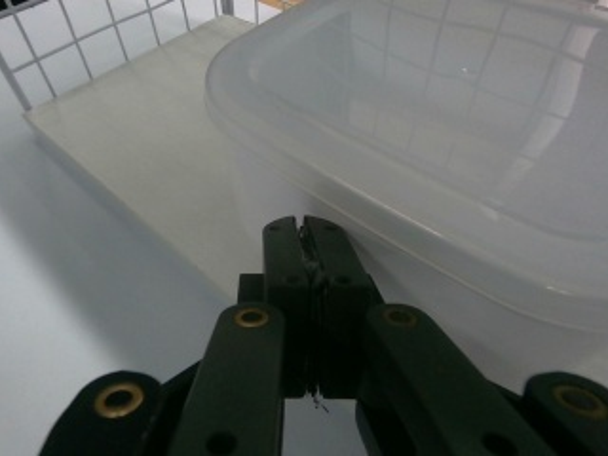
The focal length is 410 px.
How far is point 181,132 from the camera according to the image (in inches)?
7.94

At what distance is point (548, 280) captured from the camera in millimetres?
67

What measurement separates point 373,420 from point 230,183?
0.127 meters

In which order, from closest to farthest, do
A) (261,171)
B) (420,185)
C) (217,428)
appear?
(217,428) → (420,185) → (261,171)

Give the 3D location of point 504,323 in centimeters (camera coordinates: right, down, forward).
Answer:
(3.9, 1.9, 8.4)

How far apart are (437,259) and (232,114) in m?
0.054

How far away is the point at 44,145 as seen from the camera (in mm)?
218

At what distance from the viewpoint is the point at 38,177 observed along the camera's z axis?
201 millimetres

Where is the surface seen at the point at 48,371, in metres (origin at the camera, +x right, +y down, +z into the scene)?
(-0.092, 0.052, 0.140)

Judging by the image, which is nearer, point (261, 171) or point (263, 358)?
point (263, 358)

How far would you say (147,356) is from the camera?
144 millimetres

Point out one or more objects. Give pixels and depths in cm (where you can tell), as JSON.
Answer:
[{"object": "box", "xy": [472, 162]}, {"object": "pale shelf", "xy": [139, 143], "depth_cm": 19.6}]

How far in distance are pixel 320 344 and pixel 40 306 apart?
0.133 m

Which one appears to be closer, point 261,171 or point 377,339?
point 377,339

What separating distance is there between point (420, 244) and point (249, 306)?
3.3 cm

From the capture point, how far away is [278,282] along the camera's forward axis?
0.077 m

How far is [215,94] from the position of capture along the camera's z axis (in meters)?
0.098

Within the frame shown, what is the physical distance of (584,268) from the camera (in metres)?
0.068
